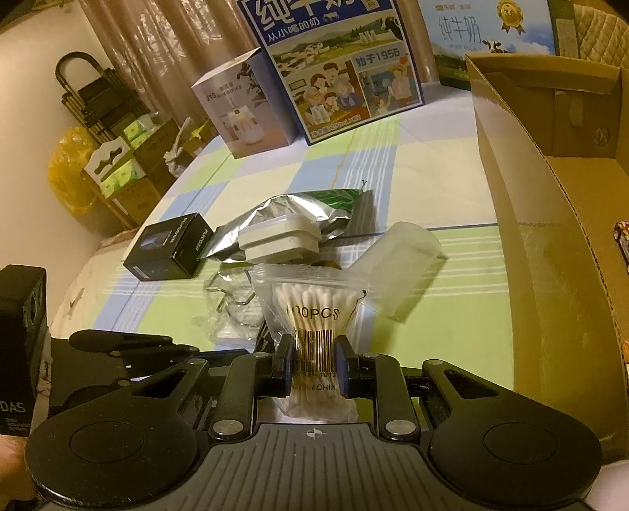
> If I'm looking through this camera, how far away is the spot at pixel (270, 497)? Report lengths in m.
The spot at pixel (270, 497) sits about 0.038 m away.
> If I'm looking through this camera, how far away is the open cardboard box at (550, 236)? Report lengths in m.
The open cardboard box at (550, 236) sits about 0.081 m away.
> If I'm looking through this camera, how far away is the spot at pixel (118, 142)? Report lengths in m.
The spot at pixel (118, 142) sits about 1.233 m away.
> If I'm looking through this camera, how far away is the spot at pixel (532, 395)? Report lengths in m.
The spot at pixel (532, 395) sits about 0.097 m away.
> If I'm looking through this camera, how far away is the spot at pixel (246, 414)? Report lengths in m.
The spot at pixel (246, 414) sits about 0.063 m away.
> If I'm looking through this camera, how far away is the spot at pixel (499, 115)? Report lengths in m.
The spot at pixel (499, 115) sits about 0.133 m away.
